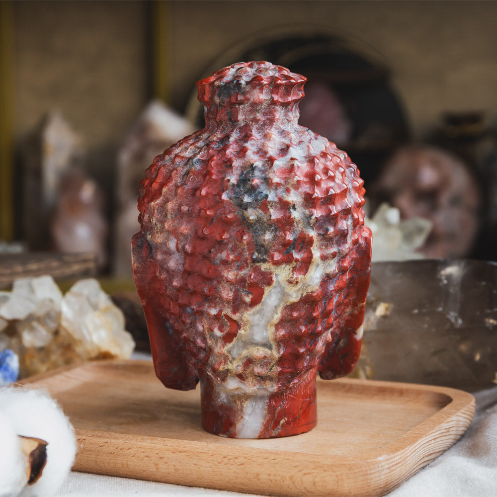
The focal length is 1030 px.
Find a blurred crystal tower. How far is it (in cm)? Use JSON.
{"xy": [134, 167], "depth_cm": 87.8}
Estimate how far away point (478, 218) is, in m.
0.833
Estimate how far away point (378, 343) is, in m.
0.525
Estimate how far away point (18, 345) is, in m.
0.537
